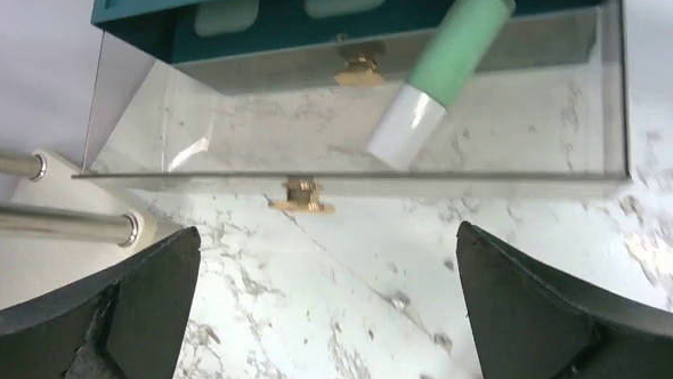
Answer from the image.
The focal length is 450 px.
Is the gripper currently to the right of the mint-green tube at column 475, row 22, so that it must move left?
no

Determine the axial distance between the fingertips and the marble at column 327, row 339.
Projected onto the approach axis, the distance from the fingertips to the marble at column 327, row 339 comes to 5.5 cm.

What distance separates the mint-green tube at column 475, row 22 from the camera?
The distance between the lens and the mint-green tube at column 475, row 22 is 24.9 cm.

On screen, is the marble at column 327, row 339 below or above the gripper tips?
In the photo, the marble at column 327, row 339 is below the gripper tips.

